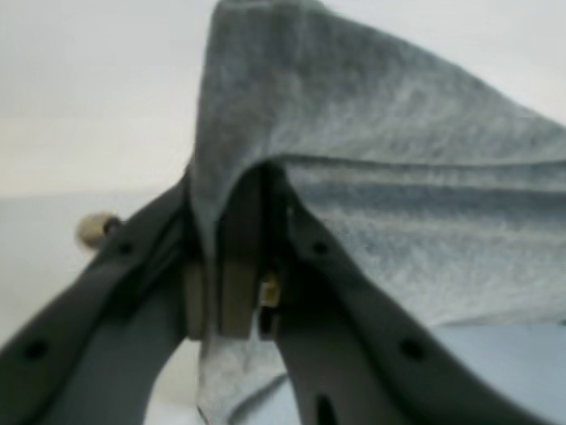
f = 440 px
Q1. How far does the spot at <553, 33> lie from the point of view of this shot in centimeters? No need to be exact.
A1. approx. 54 centimetres

Q2. What depth would a depth sensor at the camera report for the spot at <519, 4> in centimeters? No need to be exact.
A2. approx. 51 centimetres

Q3. Find the distance between the spot at <50, 41> and the camera. (in centimeters) No need to be exact.
A3. approx. 49 centimetres

Q4. Is the spot at <23, 237> at less than 20 centimetres from the camera? Return a boolean.
A4. false

